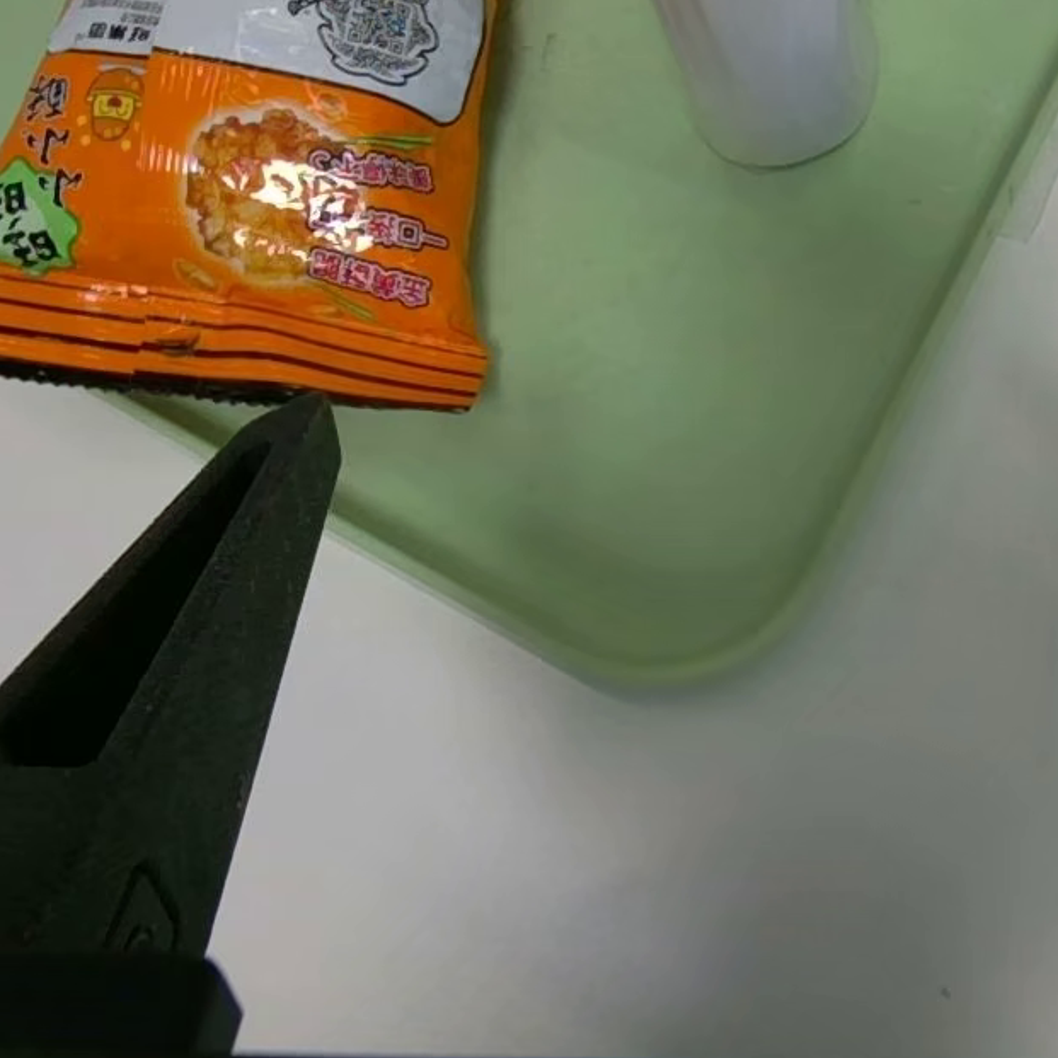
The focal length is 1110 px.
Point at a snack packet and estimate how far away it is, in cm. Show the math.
Location: (208, 246)
Endpoints: (21, 102), (480, 134)
Span in the image = √((480 - 21)² + (134 - 102)²) = 460 px
True span ≈ 8.5 cm
Depth = focal length × true span / span in the image = 1110 × 8.5 / 460 = 20.5 cm
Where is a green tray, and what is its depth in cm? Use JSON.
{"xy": [714, 302], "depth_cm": 22.0}
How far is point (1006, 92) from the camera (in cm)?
21.6
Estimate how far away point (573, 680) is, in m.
0.21
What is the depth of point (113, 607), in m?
0.09
